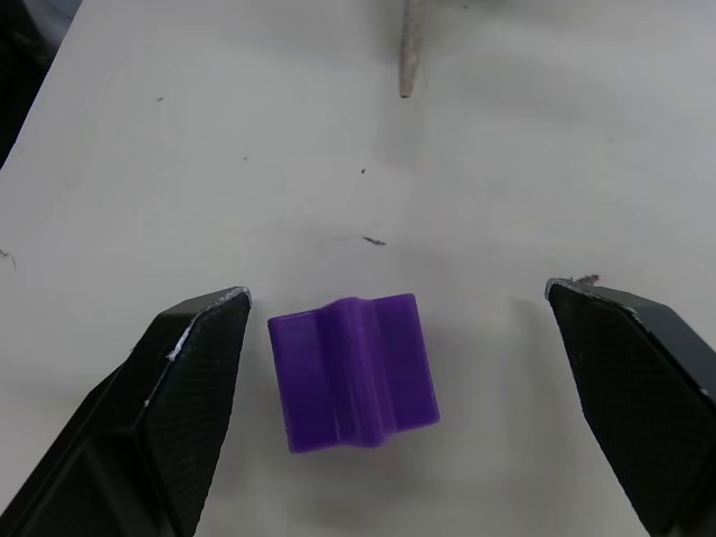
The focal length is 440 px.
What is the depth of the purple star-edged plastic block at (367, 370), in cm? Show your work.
Real span ≈ 3.1 cm
Edge pixels: (278, 386), (427, 360)
Apparent span = √((427 - 278)² + (386 - 360)²) = 151 px
Depth = focal length × real span / apparent span = 440 × 3.1 / 151 = 9.0 cm
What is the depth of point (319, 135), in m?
0.124
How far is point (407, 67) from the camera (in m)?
0.131
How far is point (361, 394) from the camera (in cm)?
8.3
